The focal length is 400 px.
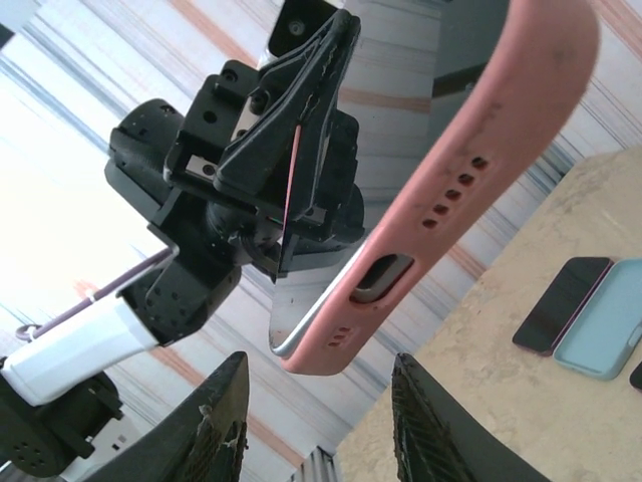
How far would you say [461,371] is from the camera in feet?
1.889

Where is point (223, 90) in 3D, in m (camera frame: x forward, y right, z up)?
(0.192, -0.046, 0.072)

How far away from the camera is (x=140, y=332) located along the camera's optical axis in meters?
0.309

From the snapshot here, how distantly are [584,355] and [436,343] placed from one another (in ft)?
0.956

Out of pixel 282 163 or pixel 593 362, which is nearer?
pixel 282 163

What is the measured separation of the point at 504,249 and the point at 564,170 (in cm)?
21.1

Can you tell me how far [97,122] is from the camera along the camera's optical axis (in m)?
0.729

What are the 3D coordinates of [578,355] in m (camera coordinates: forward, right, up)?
(0.421, 0.279, -0.126)

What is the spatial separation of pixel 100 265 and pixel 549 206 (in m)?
0.831

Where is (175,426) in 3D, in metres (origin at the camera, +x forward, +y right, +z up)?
(0.064, -0.023, -0.030)

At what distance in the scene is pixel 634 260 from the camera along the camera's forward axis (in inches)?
17.67

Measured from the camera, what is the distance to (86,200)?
732 mm

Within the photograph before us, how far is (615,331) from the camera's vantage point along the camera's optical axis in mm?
403

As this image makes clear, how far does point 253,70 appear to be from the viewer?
0.197 m

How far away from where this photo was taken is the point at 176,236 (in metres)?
0.276

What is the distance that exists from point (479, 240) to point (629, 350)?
0.427 m

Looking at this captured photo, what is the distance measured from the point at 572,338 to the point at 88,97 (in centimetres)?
85.4

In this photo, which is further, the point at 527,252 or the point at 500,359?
the point at 527,252

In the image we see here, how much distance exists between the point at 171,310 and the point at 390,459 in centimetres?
43.4

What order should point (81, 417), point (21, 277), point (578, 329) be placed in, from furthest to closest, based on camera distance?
point (21, 277), point (578, 329), point (81, 417)

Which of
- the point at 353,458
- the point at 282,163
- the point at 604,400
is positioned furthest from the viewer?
the point at 353,458

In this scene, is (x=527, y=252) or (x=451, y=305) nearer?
(x=527, y=252)

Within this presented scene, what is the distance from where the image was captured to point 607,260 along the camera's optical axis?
0.477 m
